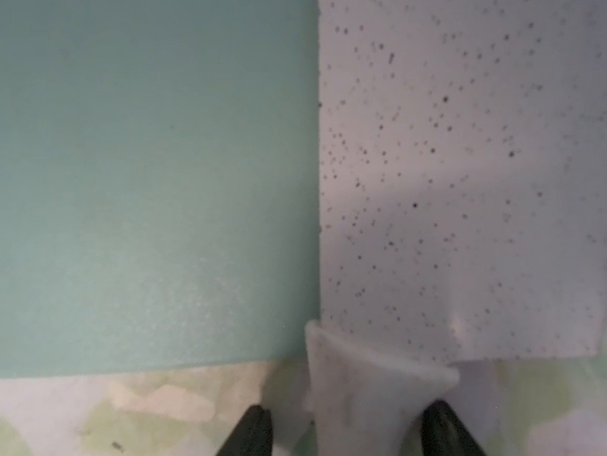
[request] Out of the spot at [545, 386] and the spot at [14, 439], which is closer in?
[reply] The spot at [545, 386]
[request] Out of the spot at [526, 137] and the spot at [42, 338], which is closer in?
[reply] The spot at [526, 137]
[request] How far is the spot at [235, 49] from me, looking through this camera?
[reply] 3.1 inches
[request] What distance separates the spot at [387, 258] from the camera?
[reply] 3.3 inches
